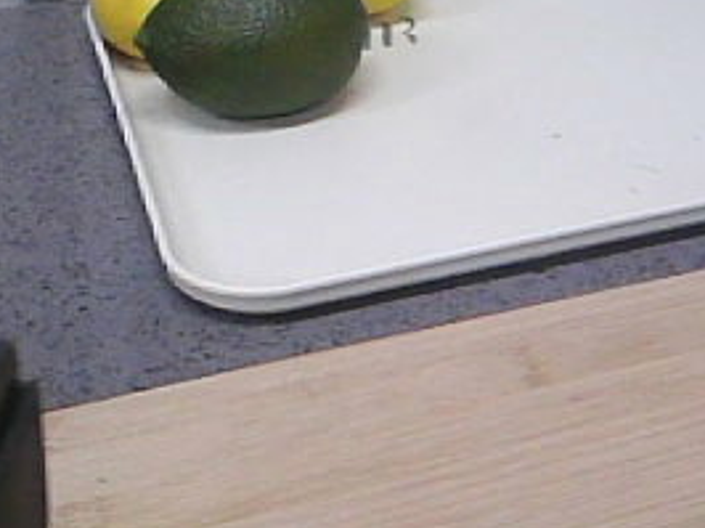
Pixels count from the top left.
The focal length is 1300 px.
measured depth of pixel (155,112):
20 inches
additional distance pixel (404,330) beyond pixel (332,524):
3 inches
proximity winner pixel (420,14) vs pixel (303,168):
pixel (303,168)
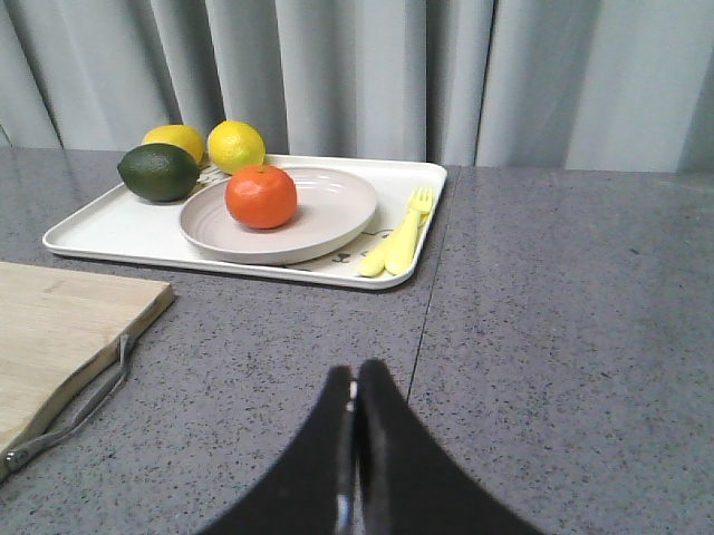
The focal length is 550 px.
measured depth of pixel (608,417):
13 inches
additional distance pixel (257,275) beyond pixel (379,477):
16 inches
proximity winner pixel (508,282) vs pixel (474,197):
pixel (508,282)
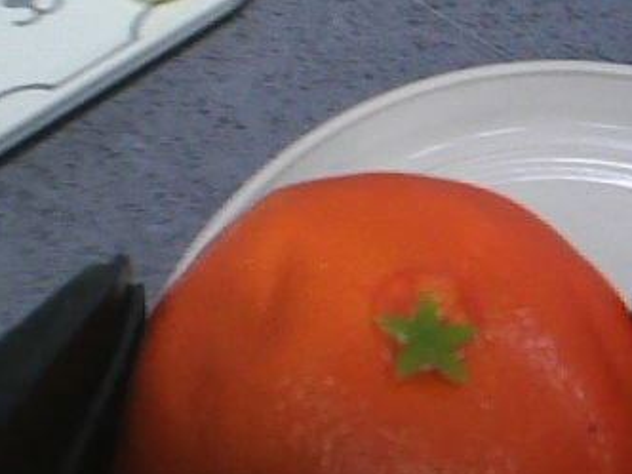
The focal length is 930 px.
measured depth of pixel (164,139):
10 inches
additional distance pixel (573,237) beyond pixel (573,402):
6 inches
proximity winner pixel (623,290) vs pixel (313,246):
pixel (313,246)
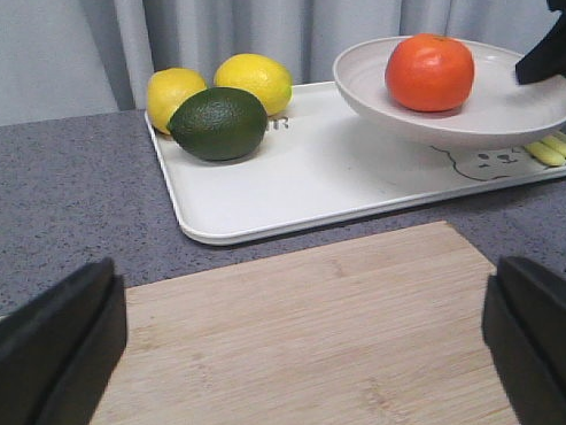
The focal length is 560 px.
measured depth of pixel (564,225):
17 inches
additional distance pixel (270,400) beyond pixel (501,293):
7 inches
proximity winner pixel (553,311) vs pixel (367,187):
pixel (553,311)
